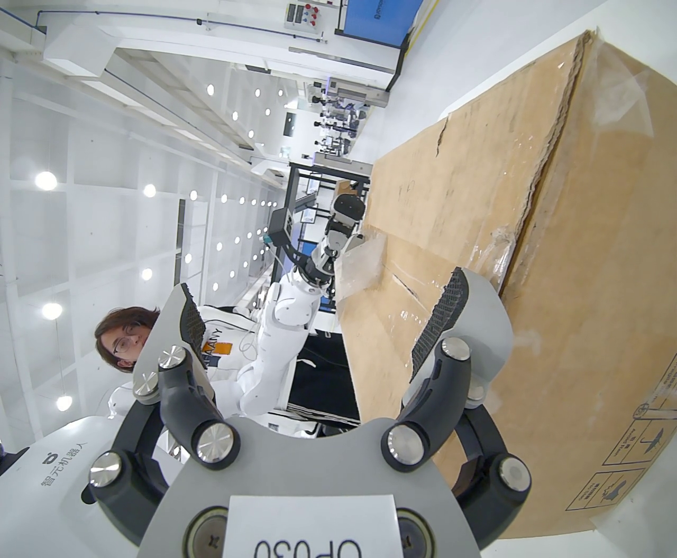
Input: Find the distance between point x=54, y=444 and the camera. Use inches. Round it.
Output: 14in
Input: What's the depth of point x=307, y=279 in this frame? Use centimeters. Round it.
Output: 46cm
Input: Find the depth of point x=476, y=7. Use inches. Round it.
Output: 61in
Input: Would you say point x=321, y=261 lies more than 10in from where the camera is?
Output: Yes
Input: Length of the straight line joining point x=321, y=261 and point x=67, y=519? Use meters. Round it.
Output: 0.49m
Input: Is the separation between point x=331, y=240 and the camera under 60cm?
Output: Yes
